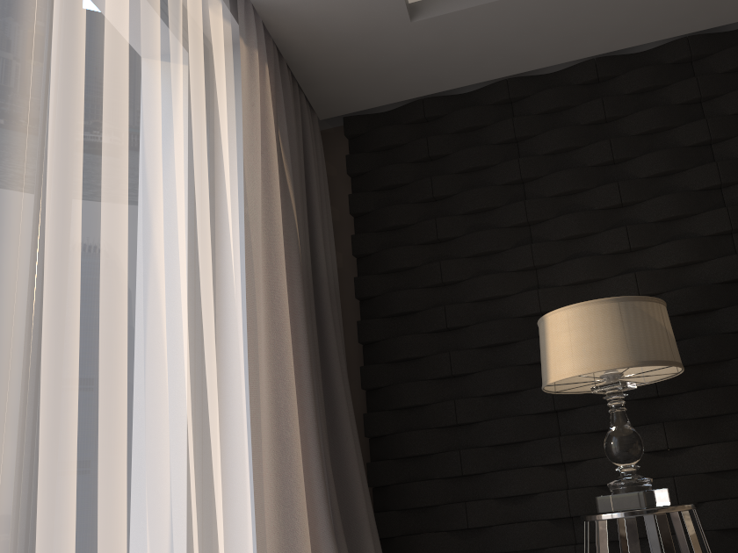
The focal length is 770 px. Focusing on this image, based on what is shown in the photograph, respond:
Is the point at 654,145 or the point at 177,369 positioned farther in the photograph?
the point at 654,145

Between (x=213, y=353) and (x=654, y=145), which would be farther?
(x=654, y=145)

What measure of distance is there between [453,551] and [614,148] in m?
1.76

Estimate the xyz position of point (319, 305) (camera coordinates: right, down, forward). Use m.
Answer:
(-0.19, 0.12, 3.15)

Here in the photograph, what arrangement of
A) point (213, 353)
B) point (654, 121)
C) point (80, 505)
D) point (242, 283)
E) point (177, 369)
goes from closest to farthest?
point (80, 505) → point (177, 369) → point (213, 353) → point (242, 283) → point (654, 121)

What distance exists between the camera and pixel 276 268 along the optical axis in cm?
269

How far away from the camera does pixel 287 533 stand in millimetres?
2419

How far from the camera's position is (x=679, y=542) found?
7.88ft

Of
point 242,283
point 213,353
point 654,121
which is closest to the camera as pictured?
point 213,353

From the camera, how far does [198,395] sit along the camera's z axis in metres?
2.10

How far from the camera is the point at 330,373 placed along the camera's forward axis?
10.0 feet

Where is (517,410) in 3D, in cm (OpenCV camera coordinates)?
(59, 54, 305)

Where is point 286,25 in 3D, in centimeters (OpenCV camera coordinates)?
(-31, -97, 302)

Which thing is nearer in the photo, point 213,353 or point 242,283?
point 213,353

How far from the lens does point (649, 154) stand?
3.09 metres

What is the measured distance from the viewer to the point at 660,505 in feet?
7.51

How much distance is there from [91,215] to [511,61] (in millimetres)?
2179

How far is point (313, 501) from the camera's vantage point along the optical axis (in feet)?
8.30

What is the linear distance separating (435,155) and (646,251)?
40.7 inches

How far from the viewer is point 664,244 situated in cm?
297

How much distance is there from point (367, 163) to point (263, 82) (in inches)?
32.2

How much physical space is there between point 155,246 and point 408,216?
1.71 meters

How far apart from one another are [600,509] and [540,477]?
0.61 m
